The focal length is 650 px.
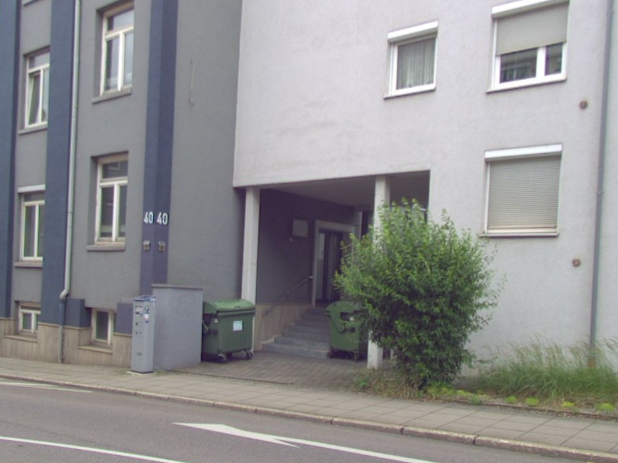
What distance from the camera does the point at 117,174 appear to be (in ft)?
60.3

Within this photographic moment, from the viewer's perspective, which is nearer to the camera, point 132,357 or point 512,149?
point 512,149

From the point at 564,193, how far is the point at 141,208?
29.8 feet

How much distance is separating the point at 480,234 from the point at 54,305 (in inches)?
442

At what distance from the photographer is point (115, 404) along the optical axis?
10.4m

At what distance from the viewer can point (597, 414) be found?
356 inches

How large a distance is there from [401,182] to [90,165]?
7.96m

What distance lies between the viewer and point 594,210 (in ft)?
39.0

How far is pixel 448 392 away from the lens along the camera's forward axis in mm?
10649

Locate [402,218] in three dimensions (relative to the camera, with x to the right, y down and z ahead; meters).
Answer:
(1.61, -0.21, 11.62)

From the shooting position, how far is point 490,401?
10.1m

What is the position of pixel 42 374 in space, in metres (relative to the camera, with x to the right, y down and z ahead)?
(-6.23, 3.25, 14.62)

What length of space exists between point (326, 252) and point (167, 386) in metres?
9.55

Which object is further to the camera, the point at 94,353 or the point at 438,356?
the point at 94,353

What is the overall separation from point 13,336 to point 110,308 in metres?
4.79

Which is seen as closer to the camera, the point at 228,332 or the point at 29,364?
the point at 228,332

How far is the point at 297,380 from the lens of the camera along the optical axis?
12.8m

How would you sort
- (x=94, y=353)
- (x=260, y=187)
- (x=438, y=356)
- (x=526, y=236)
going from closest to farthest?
(x=438, y=356) < (x=526, y=236) < (x=94, y=353) < (x=260, y=187)

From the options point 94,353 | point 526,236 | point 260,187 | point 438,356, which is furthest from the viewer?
point 260,187

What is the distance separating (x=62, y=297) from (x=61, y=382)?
3.92m

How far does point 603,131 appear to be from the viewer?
39.2ft

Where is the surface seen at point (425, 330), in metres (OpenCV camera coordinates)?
(1.86, 1.57, 10.66)

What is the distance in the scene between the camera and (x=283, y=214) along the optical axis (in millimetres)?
18853
